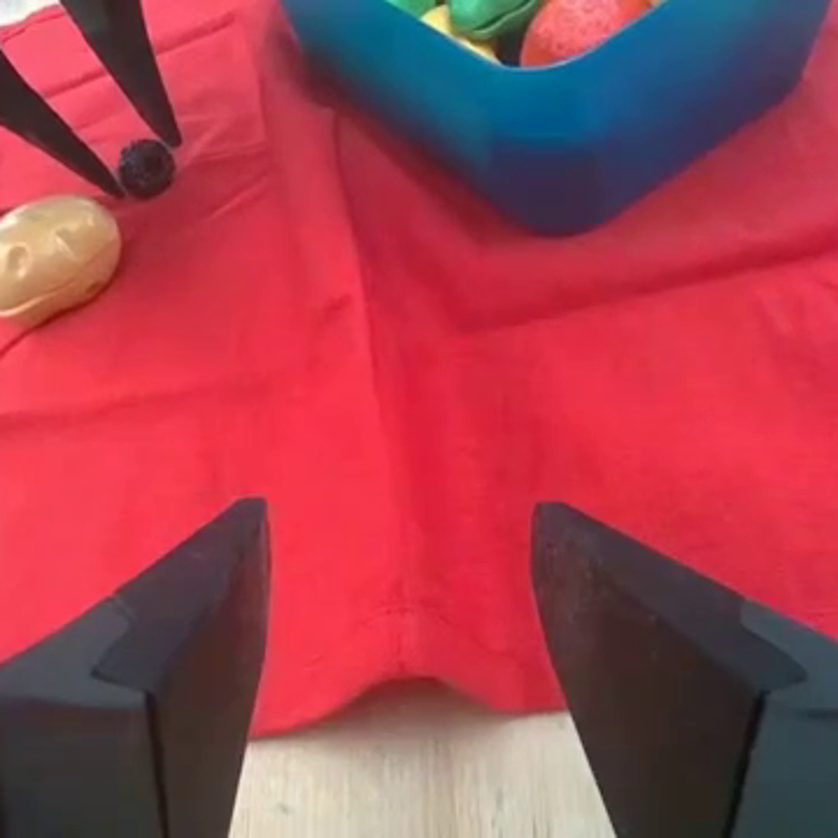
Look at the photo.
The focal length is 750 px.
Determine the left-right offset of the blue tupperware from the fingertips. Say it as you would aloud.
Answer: Right five centimetres.
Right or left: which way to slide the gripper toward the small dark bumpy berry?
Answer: Left.
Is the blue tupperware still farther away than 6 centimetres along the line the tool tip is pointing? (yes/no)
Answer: Yes.
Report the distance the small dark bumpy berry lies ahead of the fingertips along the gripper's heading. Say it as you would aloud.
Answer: Twenty-three centimetres.
